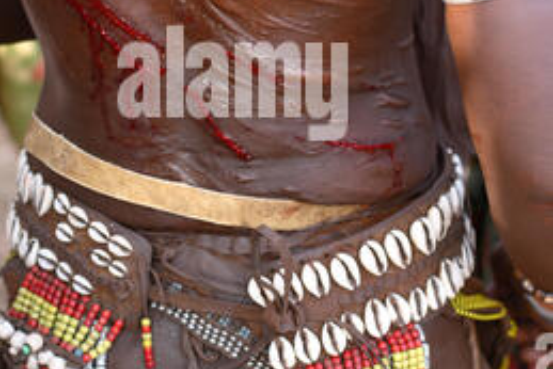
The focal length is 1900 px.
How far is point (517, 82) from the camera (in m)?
1.21
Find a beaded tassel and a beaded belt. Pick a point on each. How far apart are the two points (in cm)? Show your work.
Beaded tassel: at (58, 344), depth: about 137.9 cm
Beaded belt: at (289, 301), depth: about 132.6 cm
Gap across the image: about 17.0 cm
Depth gap = 137.9 - 132.6 = 5.3 cm
Distance = sqrt(gap across the image^2 + depth gap^2) = sqrt(17.0^2 + 5.3^2) = 17.8 cm
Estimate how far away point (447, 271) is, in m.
1.40
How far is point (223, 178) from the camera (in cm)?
134.7
